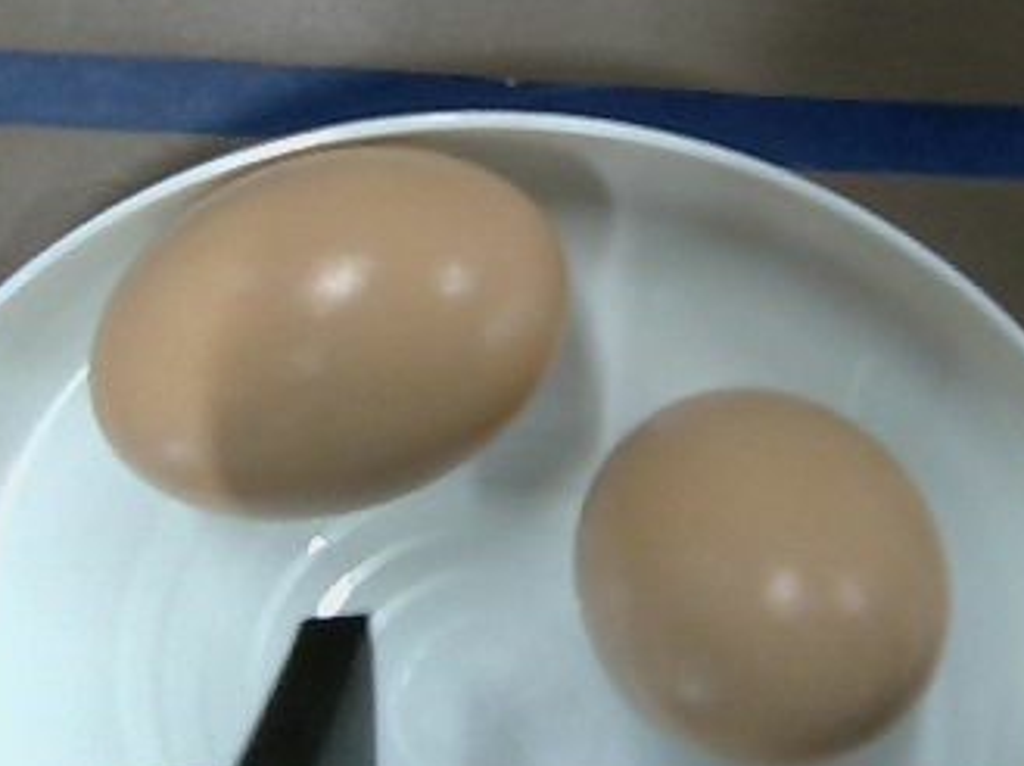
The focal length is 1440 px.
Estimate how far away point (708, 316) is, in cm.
18.6
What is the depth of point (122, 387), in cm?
16.2
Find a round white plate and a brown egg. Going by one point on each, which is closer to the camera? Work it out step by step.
Round white plate: at (45, 639), depth ≈ 20.1 cm
Brown egg: at (350, 319), depth ≈ 15.7 cm
Compare the depths: 15.7 < 20.1
Closer: brown egg
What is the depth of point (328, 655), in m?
0.137
